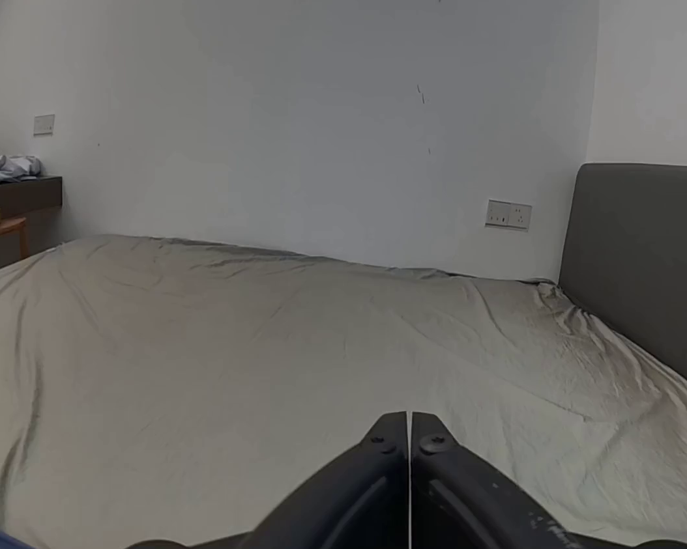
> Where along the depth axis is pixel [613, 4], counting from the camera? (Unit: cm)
89.0 centimetres
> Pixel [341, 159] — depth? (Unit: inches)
51.3 inches
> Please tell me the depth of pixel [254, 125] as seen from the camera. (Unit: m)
1.301 metres
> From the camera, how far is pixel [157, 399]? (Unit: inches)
21.1 inches
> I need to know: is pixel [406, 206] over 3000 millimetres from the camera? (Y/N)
N
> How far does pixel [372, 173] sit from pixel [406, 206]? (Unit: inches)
6.9 inches
